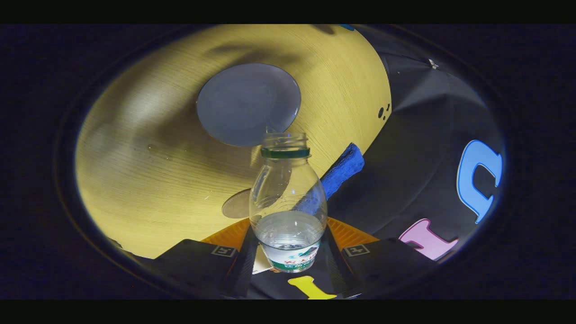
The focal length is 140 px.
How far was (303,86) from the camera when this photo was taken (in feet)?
0.573

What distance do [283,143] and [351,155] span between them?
31.0cm

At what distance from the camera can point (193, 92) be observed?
0.293 ft

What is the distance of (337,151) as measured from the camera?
323 mm

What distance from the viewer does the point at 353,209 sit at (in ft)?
1.381

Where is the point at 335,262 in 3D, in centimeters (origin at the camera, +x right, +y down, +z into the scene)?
(3.2, 6.8, 6.6)

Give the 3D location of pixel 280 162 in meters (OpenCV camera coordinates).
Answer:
(-0.005, -0.008, 0.095)

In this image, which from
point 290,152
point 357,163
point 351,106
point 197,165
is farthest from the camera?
point 357,163

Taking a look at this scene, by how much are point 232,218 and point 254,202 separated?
0.187 m

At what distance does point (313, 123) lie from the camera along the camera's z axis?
0.763 feet

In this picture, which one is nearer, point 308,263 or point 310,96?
point 308,263

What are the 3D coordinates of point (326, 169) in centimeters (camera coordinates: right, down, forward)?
(9.6, -1.0, 34.0)

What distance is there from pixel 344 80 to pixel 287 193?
29.9cm

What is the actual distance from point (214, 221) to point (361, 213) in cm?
43.3

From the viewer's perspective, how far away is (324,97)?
21.1 cm

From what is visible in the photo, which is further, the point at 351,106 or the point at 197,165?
the point at 351,106

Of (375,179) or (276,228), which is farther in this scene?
(375,179)

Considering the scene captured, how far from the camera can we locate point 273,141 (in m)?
0.093

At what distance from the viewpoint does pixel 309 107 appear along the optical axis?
0.208 metres

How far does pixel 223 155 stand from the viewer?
16.8 cm

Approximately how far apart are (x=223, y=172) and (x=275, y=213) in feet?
0.414

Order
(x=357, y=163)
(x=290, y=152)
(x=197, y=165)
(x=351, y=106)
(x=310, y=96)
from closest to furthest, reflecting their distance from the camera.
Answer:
(x=290, y=152) → (x=197, y=165) → (x=310, y=96) → (x=351, y=106) → (x=357, y=163)

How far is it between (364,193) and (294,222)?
0.419 meters
